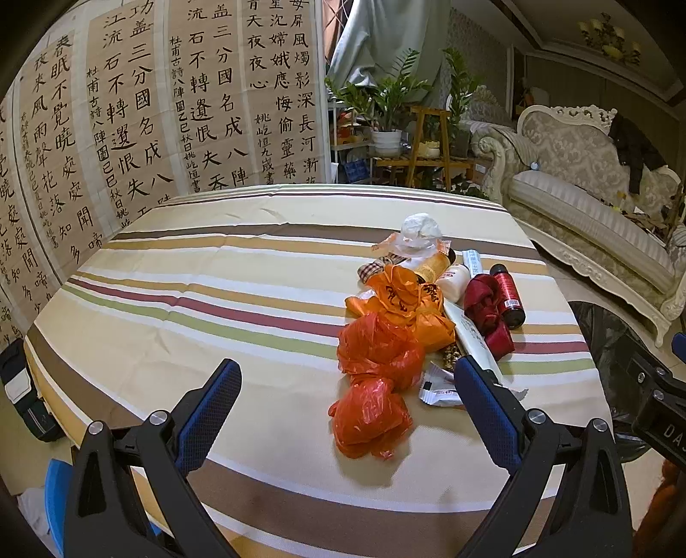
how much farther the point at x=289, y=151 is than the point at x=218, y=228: 23.5 in
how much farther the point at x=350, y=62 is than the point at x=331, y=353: 30.6 in
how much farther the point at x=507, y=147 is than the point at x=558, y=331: 39.5 in
